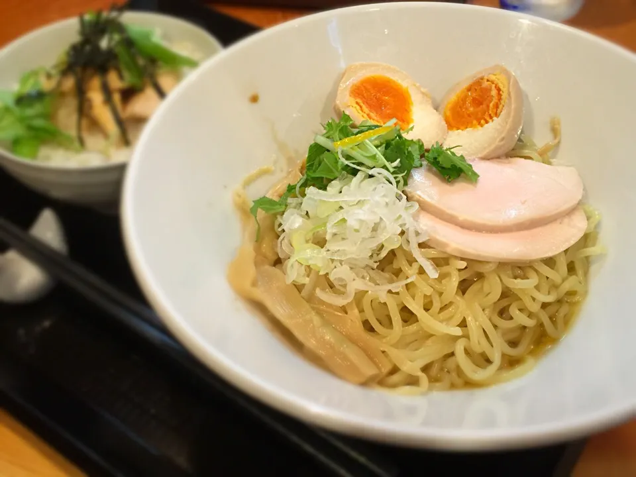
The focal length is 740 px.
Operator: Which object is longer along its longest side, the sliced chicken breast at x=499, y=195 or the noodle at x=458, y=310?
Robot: noodle
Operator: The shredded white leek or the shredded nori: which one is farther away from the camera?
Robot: shredded nori
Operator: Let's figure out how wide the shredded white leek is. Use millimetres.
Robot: 55
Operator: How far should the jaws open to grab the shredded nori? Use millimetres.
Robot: 51
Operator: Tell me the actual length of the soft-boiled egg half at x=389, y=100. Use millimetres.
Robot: 50
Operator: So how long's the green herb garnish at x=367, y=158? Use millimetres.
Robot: 84
